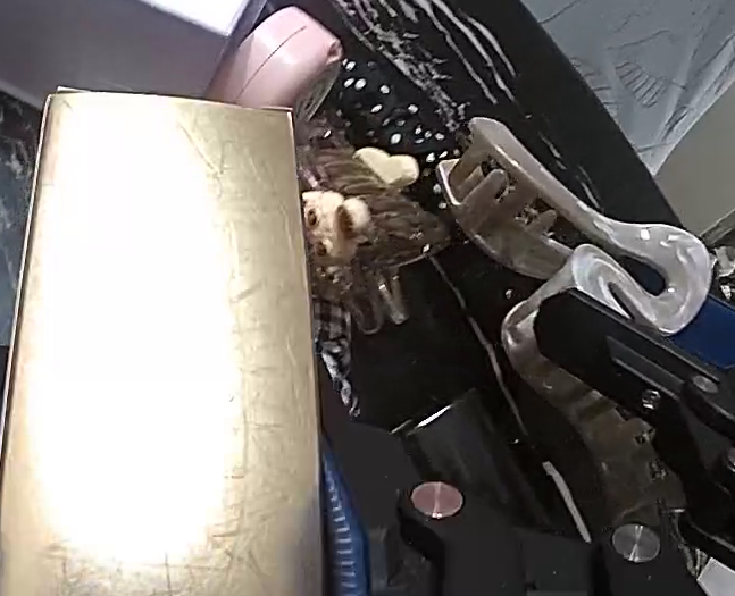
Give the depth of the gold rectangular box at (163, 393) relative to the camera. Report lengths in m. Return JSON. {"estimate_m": 0.091}
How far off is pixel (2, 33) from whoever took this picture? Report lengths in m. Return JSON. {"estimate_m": 0.168}
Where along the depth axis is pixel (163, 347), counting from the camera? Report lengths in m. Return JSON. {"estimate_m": 0.093}
